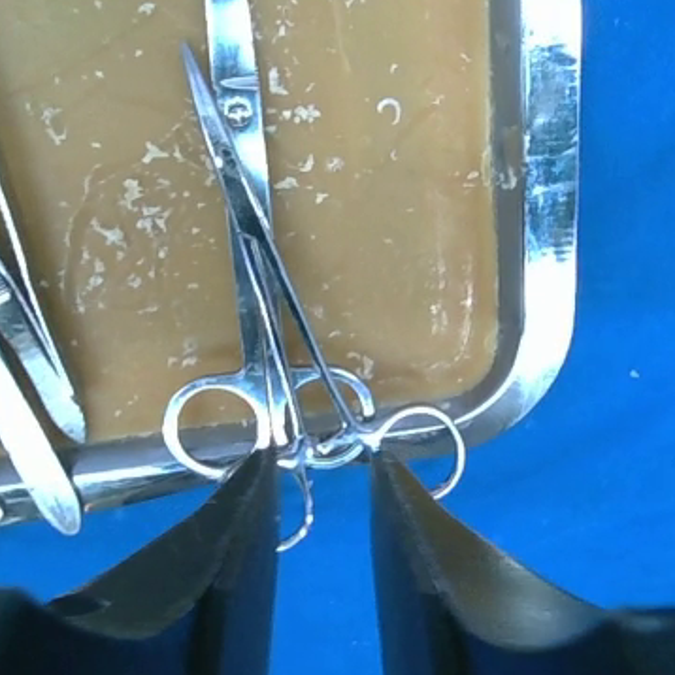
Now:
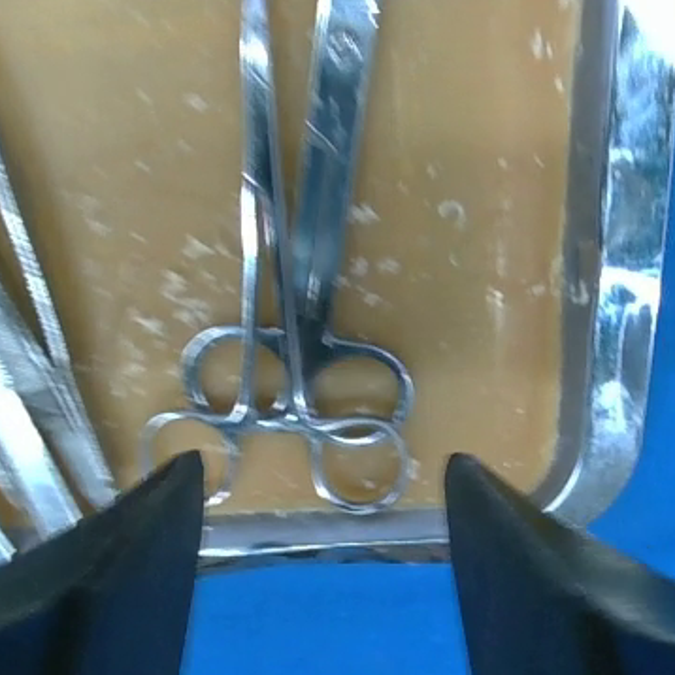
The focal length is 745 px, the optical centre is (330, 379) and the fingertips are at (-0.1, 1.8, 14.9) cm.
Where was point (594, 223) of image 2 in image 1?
[516, 111]
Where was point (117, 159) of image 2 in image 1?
[75, 68]
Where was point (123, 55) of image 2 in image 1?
out of view
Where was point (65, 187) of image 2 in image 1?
[23, 97]
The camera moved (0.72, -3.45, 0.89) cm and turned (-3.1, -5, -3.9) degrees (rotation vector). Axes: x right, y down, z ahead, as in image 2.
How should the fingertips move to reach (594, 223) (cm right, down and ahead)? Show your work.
Match in image 1: (516, 111)
Lens distortion: small
With the camera's turn undone = (516, 111) rotated by (3.1, 5, 3.9) degrees = (612, 73)
Parallax in y = 73 - 223 = -150 px
Pixels from centre = 73 - 379 = -306 px
Depth = (focal length · move down - pixels from centre · move ahead) / parallax = (745 · (-3.45) - (-306) · 0.89) / (-150) = (-2570.25 - (-272.34)) / (-150) = -2297.91 / (-150) = 15.3 cm
Right of the camera = (x - centre x) · depth / focal length = (594 - 330) · 15.3 / 745 = 5.4 cm
Down from the camera = (y - centre y) · depth / focal length = (223 - 379) · 15.3 / 745 = -3.2 cm
From the fingertips = (right, down, depth) - fingertips = (5.4, -3.2, 15.3) - (-0.1, 1.8, 14.9) = (5.5, -5.0, 0.4) cm
Between the fingers? no
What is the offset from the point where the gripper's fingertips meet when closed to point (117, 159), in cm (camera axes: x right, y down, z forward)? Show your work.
Match in image 1: (75, 68)
Lens distortion: small
With the camera's turn undone = (75, 68) rotated by (3.1, 5, 3.9) degrees = (163, 13)
Parallax in y = 13 - 159 = -146 px
Pixels from centre = 13 - 379 = -366 px
Depth = (focal length · move down - pixels from centre · move ahead) / parallax = (745 · (-3.45) - (-366) · 0.89) / (-146) = (-2570.25 - (-325.74)) / (-146) = -2244.51 / (-146) = 15.4 cm
Right of the camera = (x - centre x) · depth / focal length = (117 - 330) · 15.4 / 745 = -4.4 cm
Down from the camera = (y - centre y) · depth / focal length = (159 - 379) · 15.4 / 745 = -4.5 cm
From the fingertips = (right, down, depth) - fingertips = (-4.4, -4.5, 15.4) - (-0.1, 1.8, 14.9) = (-4.3, -6.3, 0.5) cm
Between the fingers? no
